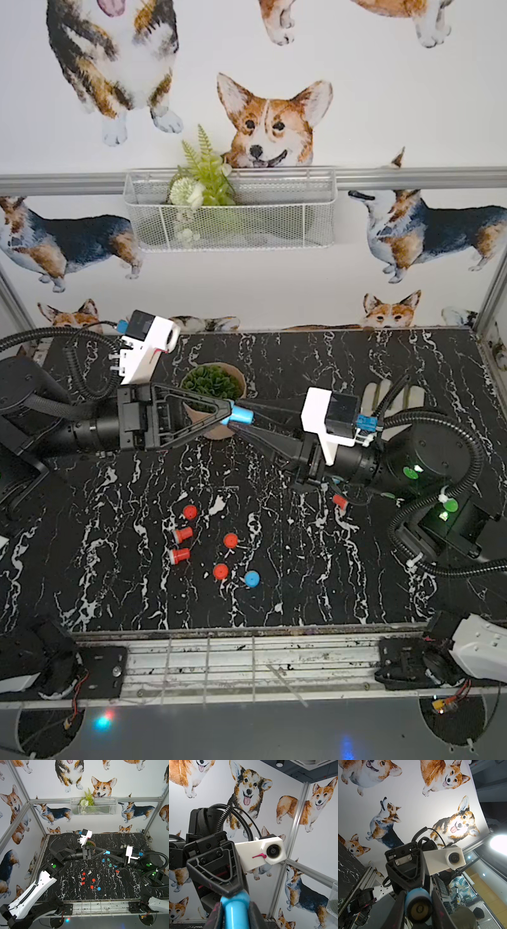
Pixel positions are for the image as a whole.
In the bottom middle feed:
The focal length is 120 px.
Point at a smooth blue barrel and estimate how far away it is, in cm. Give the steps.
Position in the image: (235, 916)
Endpoints: (224, 917), (248, 916)
Size in the image = sqrt((248 - 224)^2 + (917 - 916)^2) = 24 px
Physical size: about 1.6 cm
Depth = focal length * physical size / size in the image = 120 * 1.6 / 24 = 8.0 cm
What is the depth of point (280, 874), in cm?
86.0
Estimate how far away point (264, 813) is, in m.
0.753
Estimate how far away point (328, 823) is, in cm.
64.6
